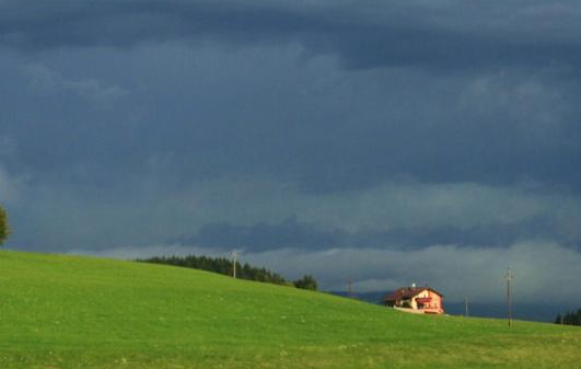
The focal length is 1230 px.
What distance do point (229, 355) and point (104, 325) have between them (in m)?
13.3

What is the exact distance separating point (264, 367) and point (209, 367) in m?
2.69

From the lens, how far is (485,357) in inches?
2434

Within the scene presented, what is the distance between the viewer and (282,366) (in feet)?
171

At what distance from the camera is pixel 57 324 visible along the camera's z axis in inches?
2517

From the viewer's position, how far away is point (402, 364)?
56.8 meters

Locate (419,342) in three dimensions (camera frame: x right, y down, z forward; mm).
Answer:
(7272, 8885, 69242)

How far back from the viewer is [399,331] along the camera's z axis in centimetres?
7755

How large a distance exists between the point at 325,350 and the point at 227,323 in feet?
46.2

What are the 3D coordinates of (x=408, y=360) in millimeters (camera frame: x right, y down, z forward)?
(5587, 8338, 58116)

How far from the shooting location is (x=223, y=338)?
63580 mm

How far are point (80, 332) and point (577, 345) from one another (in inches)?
1184

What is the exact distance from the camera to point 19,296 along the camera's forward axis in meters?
77.9

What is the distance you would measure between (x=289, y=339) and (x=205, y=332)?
4.56 meters

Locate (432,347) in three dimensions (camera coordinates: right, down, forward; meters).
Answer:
(7.51, 8.62, 64.93)

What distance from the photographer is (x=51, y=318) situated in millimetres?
67046

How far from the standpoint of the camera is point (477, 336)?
75693mm
